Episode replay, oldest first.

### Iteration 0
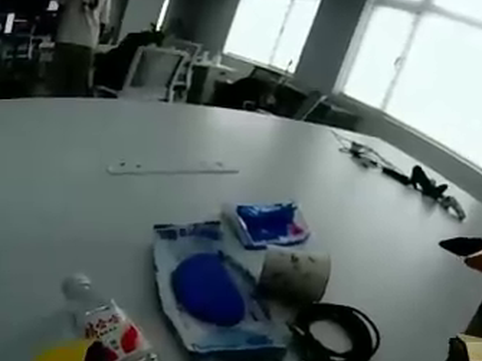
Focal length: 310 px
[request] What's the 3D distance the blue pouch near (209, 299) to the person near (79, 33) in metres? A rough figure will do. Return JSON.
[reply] {"result_m": 2.7}
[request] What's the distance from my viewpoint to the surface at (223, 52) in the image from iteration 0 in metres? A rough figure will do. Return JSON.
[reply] {"result_m": 4.4}
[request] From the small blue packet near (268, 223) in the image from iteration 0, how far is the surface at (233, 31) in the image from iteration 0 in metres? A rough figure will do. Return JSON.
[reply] {"result_m": 4.5}

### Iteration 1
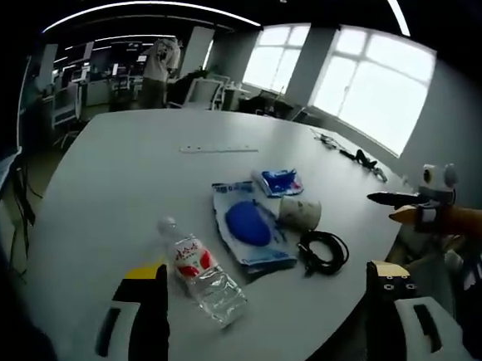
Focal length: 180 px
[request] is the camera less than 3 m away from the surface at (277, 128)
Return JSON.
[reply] {"result": true}
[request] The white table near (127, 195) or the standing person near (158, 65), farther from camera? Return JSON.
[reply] {"result": "standing person"}
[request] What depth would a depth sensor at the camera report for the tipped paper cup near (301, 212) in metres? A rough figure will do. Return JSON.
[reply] {"result_m": 0.3}
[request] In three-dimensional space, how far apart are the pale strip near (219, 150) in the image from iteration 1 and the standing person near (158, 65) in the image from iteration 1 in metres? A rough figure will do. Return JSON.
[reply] {"result_m": 2.3}
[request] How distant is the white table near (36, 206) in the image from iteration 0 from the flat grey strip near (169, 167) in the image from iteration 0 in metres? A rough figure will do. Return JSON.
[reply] {"result_m": 0.3}

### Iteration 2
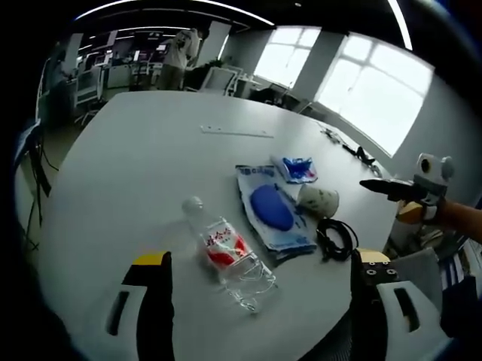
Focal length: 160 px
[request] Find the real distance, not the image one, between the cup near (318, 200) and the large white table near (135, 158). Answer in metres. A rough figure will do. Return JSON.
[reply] {"result_m": 0.4}
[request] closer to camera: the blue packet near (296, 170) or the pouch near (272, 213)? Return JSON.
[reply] {"result": "pouch"}
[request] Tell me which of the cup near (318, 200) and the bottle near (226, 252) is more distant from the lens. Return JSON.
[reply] {"result": "cup"}

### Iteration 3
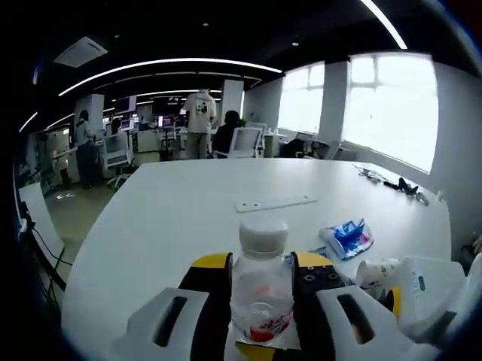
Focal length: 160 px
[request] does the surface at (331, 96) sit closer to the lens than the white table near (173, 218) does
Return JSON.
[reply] {"result": false}
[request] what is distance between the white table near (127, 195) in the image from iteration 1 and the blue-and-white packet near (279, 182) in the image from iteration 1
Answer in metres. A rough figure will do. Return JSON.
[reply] {"result_m": 0.4}
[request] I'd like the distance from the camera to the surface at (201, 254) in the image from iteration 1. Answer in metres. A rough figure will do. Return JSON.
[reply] {"result_m": 0.2}
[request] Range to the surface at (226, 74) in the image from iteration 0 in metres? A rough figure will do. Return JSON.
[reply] {"result_m": 3.5}
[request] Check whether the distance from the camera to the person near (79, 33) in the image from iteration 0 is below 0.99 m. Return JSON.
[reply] {"result": false}
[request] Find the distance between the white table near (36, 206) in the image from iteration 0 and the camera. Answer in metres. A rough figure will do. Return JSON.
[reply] {"result_m": 0.4}
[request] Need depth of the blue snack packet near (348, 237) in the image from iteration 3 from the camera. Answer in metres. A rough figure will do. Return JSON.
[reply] {"result_m": 0.3}
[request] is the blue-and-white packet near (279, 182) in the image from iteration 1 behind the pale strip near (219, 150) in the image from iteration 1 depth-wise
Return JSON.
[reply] {"result": false}
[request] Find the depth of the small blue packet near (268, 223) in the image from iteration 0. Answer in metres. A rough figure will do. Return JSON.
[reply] {"result_m": 0.5}
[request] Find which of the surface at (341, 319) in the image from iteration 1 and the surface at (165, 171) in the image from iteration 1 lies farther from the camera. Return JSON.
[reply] {"result": "surface at (165, 171) in the image from iteration 1"}
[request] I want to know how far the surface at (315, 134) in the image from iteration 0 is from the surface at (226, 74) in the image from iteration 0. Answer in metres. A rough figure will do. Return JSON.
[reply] {"result_m": 2.4}
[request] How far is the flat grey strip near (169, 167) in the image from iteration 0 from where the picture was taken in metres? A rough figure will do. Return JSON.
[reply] {"result_m": 0.6}
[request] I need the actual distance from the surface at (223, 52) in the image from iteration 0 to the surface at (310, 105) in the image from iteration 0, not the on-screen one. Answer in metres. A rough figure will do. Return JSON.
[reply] {"result_m": 2.8}
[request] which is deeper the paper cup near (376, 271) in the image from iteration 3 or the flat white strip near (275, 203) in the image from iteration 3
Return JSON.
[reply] {"result": "flat white strip"}
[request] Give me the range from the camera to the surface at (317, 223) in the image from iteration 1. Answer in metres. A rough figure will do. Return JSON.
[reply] {"result_m": 0.3}
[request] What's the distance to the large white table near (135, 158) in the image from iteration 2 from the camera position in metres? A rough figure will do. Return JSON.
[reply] {"result_m": 0.3}
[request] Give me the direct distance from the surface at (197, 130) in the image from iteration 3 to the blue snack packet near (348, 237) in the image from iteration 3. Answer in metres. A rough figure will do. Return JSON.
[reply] {"result_m": 2.5}
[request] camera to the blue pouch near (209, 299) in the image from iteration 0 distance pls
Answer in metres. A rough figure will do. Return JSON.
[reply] {"result_m": 0.3}
